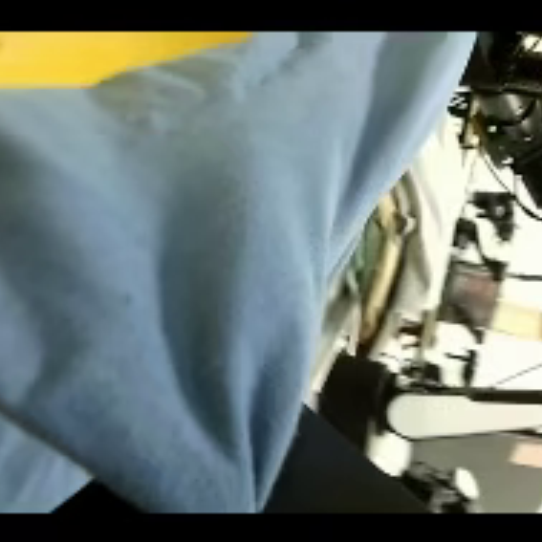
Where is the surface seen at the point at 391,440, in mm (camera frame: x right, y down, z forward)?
(158, 222, 906)

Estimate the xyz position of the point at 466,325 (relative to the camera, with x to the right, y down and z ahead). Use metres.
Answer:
(0.921, 0.258, 3.292)

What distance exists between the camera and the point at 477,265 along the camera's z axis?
303.8 cm

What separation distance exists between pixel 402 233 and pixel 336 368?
217 millimetres

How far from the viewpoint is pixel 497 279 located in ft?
10.007

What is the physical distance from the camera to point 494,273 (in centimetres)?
298.4

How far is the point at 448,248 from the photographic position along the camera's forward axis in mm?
1046

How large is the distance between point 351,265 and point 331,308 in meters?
0.069

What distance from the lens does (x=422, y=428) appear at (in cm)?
84.1

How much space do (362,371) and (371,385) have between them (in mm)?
24

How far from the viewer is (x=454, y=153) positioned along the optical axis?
1.019 meters

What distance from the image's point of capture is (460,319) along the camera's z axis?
3.274 m

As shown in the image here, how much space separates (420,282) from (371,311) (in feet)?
0.290

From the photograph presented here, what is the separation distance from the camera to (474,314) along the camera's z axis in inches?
126.65

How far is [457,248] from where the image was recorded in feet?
9.762

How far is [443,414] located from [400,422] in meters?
0.053

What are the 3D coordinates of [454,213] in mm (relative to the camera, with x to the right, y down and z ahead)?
(269, -84, 1024)
